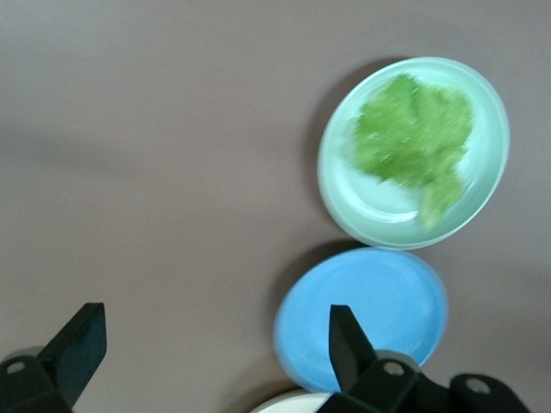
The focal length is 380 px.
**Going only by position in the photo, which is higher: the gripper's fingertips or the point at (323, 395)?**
In the photo, the gripper's fingertips appear higher than the point at (323, 395).

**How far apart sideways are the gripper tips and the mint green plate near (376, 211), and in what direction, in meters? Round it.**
Should be 0.16 meters to the right.

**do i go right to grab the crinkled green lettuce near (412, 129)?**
yep

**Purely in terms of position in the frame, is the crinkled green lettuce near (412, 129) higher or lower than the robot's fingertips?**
The crinkled green lettuce near (412, 129) is higher in the frame.

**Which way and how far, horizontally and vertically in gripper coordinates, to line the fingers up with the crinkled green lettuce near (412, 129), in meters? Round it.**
You'd move 0.19 meters to the right and 0.10 meters up.

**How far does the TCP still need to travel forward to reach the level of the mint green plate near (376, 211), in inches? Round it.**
The mint green plate near (376, 211): 10 inches.

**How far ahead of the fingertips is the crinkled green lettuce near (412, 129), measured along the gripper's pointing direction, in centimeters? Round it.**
24 centimeters along the approach axis.

